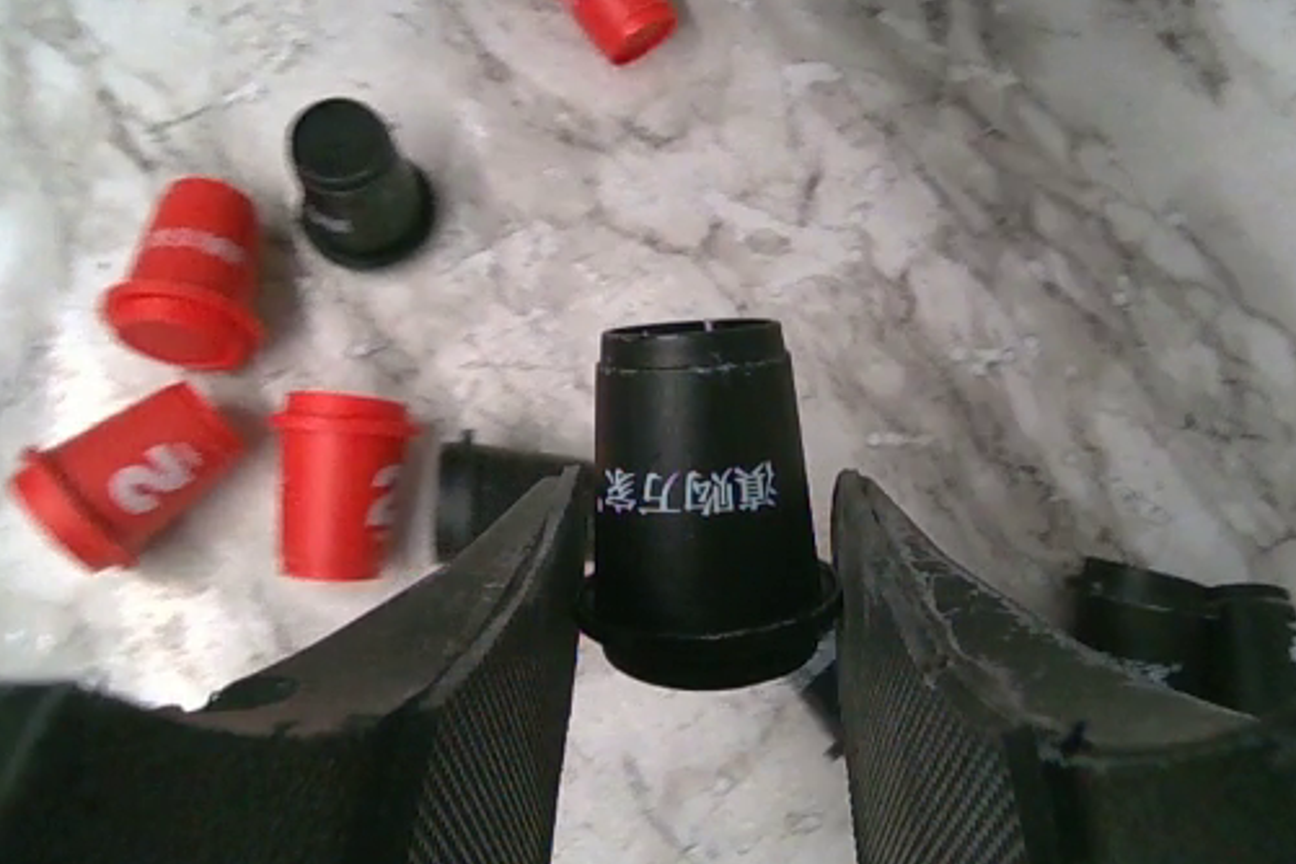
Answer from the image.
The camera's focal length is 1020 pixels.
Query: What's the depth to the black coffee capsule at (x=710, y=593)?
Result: ~0.122 meters
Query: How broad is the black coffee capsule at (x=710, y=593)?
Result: ~0.026 meters
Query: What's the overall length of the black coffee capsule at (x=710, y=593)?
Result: ~0.045 meters
